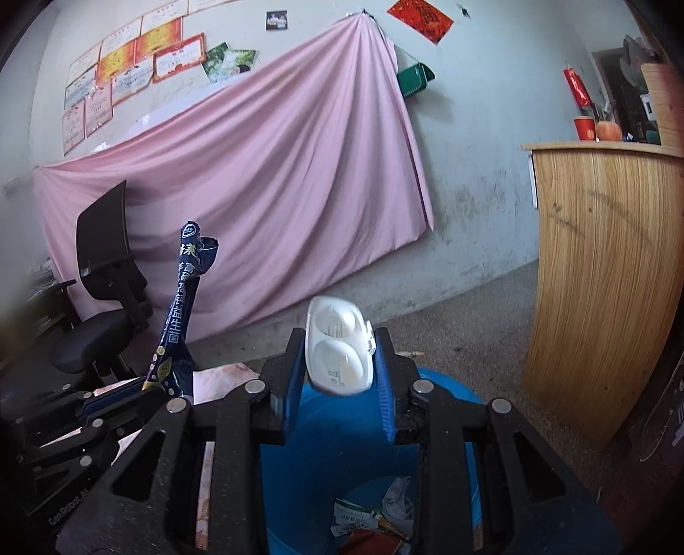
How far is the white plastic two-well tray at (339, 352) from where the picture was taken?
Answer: ~11.2 centimeters
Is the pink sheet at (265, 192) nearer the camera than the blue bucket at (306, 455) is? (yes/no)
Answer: No
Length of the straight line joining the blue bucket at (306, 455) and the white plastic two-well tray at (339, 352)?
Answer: ~29.2 centimeters
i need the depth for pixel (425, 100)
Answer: ~102.6 centimeters
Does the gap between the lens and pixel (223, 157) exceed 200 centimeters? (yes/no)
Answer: No
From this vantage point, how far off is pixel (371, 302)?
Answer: ~124.5 centimeters
